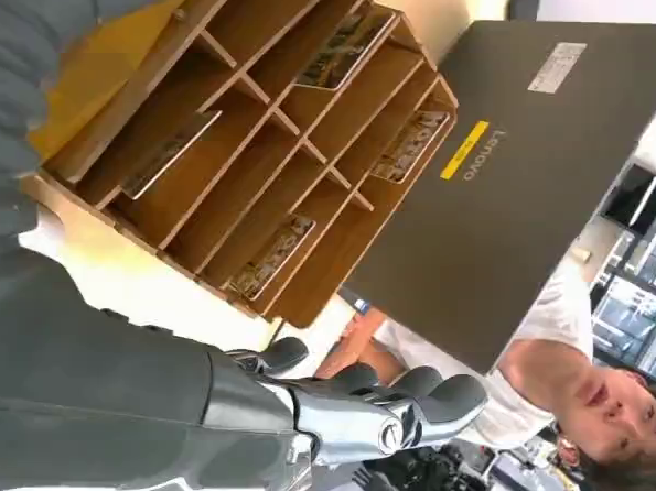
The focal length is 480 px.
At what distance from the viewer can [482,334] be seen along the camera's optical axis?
14.20 inches

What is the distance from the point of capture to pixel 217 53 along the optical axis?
241mm

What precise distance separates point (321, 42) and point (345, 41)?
0.016 m

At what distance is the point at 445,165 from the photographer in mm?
465

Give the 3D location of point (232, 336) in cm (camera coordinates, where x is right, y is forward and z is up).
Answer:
(-10.1, 51.5, -9.7)

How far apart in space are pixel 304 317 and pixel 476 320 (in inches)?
5.58

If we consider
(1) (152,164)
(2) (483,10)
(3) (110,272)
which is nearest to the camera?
(1) (152,164)

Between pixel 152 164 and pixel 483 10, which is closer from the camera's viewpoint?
pixel 152 164

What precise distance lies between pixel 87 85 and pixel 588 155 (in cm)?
36.6

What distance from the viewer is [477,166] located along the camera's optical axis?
1.449 feet

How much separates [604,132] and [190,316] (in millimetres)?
402

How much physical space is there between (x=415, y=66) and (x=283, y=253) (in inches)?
5.86

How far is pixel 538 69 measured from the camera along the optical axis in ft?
1.510

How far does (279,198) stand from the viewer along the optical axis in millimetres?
287

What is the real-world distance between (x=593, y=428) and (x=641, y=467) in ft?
0.264

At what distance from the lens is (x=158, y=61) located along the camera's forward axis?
22.9cm

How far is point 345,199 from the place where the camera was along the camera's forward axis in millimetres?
304

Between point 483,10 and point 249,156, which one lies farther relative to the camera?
point 483,10

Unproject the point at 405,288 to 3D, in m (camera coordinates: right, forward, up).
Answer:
(0.070, 0.424, -0.039)

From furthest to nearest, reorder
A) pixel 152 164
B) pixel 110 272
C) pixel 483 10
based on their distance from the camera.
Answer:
pixel 483 10
pixel 110 272
pixel 152 164

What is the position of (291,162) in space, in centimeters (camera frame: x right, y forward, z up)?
(-2.2, 29.4, 5.1)

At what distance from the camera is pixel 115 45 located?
237 millimetres

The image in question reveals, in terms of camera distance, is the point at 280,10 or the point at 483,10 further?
the point at 483,10
